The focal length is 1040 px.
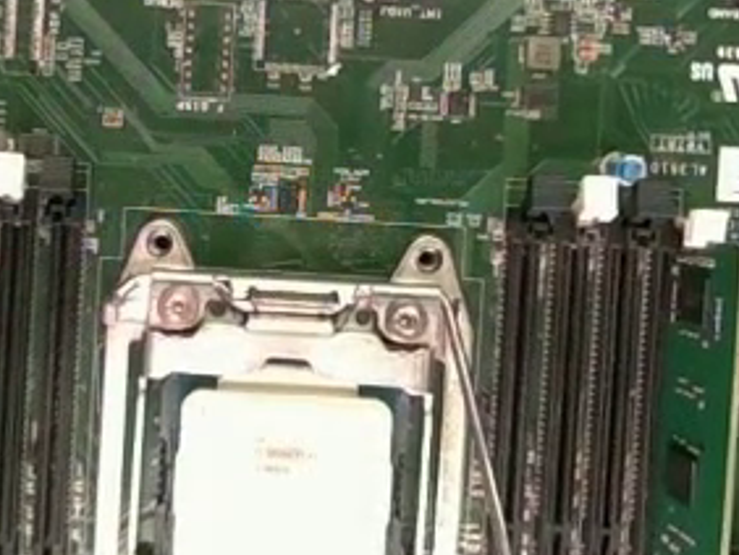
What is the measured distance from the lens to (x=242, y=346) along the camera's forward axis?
8.28 inches

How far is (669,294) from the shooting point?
0.724 ft

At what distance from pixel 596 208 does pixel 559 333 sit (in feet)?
0.098

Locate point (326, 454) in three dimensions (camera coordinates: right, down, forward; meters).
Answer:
(-0.009, 0.035, 0.213)

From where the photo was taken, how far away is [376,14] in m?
0.215

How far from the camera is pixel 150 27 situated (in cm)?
20.9

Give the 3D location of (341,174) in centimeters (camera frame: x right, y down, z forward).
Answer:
(-0.6, -2.2, 21.7)

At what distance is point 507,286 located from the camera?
22.0 centimetres

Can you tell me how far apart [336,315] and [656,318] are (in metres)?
0.065

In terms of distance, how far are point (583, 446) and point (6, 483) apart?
119 mm

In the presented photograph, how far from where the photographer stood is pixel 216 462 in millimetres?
210

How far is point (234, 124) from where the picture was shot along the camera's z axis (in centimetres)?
21.3

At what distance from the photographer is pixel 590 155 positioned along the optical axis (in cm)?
22.4

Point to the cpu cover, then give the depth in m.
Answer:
[284,333], 0.212 m
